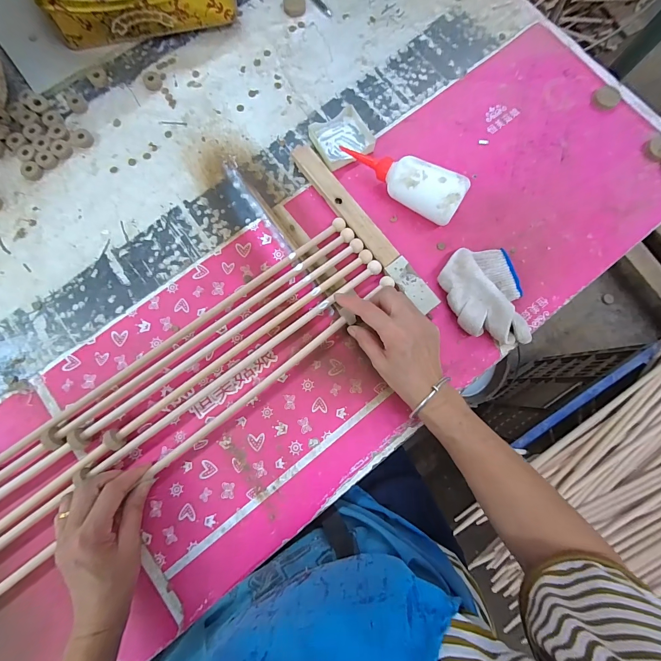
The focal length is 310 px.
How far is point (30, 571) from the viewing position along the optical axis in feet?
1.17

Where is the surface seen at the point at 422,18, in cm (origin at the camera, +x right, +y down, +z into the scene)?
(14.7, -49.6, 49.9)

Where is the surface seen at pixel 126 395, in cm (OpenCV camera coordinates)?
(-25.7, 8.2, 39.7)

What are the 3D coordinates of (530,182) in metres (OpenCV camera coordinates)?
(0.288, -0.214, 0.453)

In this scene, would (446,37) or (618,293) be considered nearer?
(446,37)

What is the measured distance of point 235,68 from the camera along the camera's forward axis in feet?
1.58

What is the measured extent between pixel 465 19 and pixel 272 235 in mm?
472

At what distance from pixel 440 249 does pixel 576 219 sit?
20.3 cm

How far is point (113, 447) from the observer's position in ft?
1.22

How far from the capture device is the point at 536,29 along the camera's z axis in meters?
0.49

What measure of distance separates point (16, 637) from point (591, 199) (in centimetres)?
90.4

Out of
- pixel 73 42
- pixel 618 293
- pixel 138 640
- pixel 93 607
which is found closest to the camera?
pixel 93 607

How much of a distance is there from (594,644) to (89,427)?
0.50 metres

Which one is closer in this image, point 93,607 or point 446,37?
point 93,607

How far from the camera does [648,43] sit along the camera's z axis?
55.0cm

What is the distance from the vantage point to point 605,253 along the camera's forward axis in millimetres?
431

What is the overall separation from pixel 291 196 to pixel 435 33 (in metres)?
0.36

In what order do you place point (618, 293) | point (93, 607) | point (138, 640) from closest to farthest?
point (93, 607) < point (138, 640) < point (618, 293)

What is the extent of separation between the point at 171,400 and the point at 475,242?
45.7 cm

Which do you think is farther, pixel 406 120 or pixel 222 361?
pixel 406 120

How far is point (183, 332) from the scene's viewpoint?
1.350 ft

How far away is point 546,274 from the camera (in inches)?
17.10

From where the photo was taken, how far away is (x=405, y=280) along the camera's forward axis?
415mm
